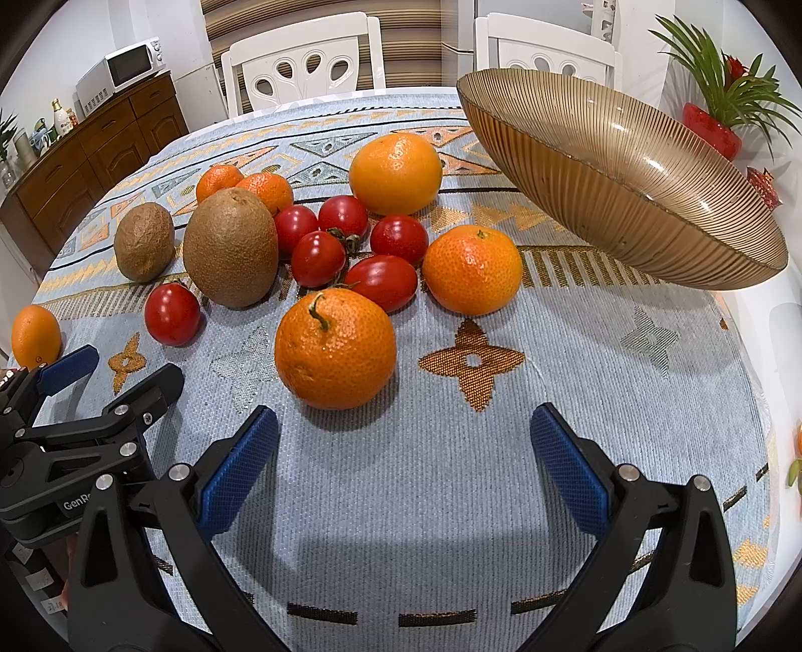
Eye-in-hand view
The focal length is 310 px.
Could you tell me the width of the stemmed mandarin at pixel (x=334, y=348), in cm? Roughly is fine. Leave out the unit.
4

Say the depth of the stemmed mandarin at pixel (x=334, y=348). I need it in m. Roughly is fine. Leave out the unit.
0.10

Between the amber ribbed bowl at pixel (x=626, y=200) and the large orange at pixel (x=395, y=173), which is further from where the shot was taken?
large orange

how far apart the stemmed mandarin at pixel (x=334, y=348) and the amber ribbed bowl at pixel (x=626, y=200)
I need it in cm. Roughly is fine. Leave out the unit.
12

